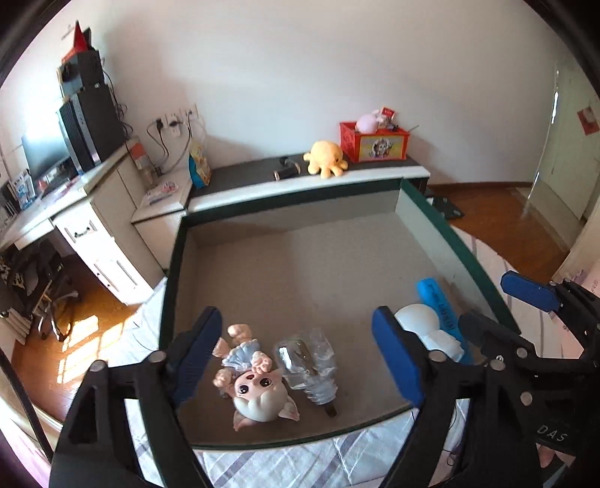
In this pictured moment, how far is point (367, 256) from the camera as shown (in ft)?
0.82

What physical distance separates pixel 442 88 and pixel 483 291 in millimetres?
1524

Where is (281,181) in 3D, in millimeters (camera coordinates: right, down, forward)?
(-62, -290, 982)

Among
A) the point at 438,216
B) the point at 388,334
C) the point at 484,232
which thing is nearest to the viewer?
the point at 388,334

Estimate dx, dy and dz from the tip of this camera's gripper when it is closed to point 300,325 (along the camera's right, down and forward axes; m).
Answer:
(0.005, 0.035, 0.069)

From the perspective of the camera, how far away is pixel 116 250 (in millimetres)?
771

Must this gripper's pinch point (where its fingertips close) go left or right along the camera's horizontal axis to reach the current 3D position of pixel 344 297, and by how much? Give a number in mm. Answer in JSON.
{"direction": "right", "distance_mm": 48}

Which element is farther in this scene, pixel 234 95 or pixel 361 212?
pixel 234 95

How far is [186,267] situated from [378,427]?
23.5cm

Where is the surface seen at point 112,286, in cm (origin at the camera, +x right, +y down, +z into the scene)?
(-94.6, 20.0, 91.1)

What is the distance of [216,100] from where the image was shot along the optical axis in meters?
0.92

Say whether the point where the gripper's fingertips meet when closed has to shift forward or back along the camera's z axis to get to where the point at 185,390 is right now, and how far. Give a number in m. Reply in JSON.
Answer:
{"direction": "back", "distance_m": 0.066}

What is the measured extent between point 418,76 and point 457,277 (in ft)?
4.51

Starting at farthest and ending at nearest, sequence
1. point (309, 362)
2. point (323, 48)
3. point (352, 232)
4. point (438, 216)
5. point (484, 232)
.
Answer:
point (484, 232) → point (323, 48) → point (352, 232) → point (438, 216) → point (309, 362)

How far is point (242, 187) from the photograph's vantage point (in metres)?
0.98

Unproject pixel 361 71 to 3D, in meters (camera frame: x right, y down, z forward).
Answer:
(0.344, -0.913, 0.908)

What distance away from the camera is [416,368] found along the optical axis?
0.06 m

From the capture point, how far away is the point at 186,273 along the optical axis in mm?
221

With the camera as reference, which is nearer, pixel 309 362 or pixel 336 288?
pixel 309 362

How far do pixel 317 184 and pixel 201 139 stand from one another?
2.155 feet

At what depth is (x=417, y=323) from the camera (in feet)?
0.48

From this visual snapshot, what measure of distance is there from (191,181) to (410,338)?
1.14m

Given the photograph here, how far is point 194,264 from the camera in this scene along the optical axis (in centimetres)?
24.3

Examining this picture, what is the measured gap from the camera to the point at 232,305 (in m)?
0.22

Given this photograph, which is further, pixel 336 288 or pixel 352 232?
pixel 352 232

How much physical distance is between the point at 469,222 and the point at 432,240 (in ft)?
5.00

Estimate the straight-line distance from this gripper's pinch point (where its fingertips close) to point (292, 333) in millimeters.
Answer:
75
